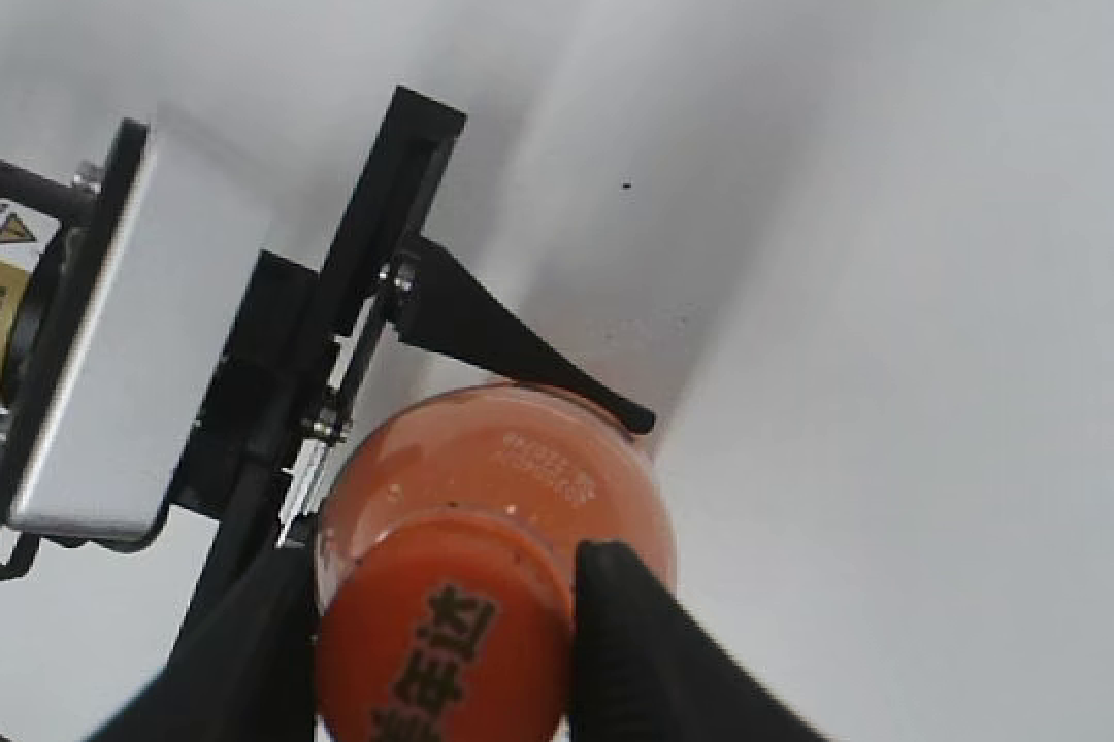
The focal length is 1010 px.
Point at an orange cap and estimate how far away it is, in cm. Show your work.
Location: (446, 631)
Opposite edges: (316, 655), (568, 655)
Apparent size = 568 - 316 = 252 px
Actual size: about 2.8 cm
Distance from the camera = focal length * actual size / apparent size = 1010 * 2.8 / 252 = 11.2 cm
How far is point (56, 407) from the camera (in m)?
0.164
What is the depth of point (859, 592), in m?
0.334
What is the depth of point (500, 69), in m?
0.342
